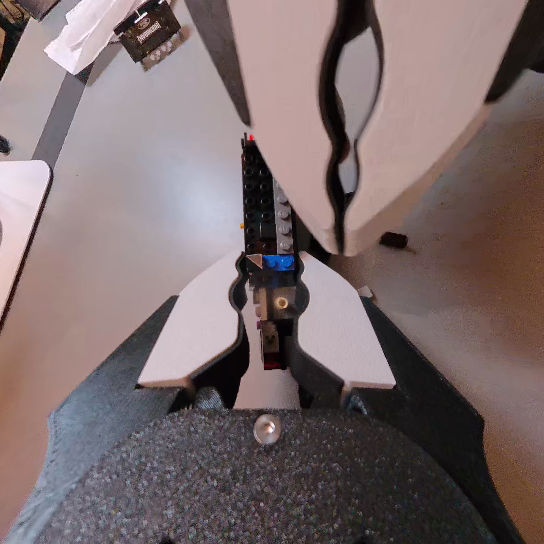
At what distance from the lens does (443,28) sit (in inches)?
1.76

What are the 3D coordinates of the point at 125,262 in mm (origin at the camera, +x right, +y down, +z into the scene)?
(-141, -9, 220)

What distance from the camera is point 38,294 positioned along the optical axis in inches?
9.43

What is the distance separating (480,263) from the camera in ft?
0.48

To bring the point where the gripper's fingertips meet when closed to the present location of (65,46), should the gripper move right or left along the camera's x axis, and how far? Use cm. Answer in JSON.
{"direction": "left", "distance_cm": 27.8}

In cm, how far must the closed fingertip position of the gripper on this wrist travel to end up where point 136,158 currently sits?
20.7

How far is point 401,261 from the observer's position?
0.518ft

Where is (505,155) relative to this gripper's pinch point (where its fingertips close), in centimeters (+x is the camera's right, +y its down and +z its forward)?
(15.9, -6.9, 1.1)

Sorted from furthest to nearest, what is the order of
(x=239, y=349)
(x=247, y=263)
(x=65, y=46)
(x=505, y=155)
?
1. (x=65, y=46)
2. (x=505, y=155)
3. (x=247, y=263)
4. (x=239, y=349)

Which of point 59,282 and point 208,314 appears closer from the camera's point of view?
point 208,314

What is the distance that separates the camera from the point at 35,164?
0.28 m

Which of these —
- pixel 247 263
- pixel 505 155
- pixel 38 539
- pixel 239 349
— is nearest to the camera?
pixel 38 539

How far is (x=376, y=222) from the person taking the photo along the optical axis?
75 mm

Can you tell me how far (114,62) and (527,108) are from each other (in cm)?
42.1

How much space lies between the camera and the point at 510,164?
15.2 cm

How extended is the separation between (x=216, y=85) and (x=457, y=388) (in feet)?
1.07

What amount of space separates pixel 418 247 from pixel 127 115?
0.33 meters

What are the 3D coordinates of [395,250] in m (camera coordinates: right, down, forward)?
(0.087, -0.015, 0.160)

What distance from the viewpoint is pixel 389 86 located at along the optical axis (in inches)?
2.07

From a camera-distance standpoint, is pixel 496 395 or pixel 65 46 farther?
pixel 65 46

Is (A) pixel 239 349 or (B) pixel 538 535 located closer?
(A) pixel 239 349

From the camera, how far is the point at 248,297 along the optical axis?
18.4cm

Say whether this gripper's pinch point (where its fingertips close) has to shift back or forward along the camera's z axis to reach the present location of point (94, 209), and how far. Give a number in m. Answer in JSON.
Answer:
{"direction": "forward", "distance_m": 0.101}

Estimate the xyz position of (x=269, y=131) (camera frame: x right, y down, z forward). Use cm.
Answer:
(-0.1, -4.3, 6.9)

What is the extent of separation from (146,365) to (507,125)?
25.3cm

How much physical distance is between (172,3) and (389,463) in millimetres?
458

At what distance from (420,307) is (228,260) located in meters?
0.13
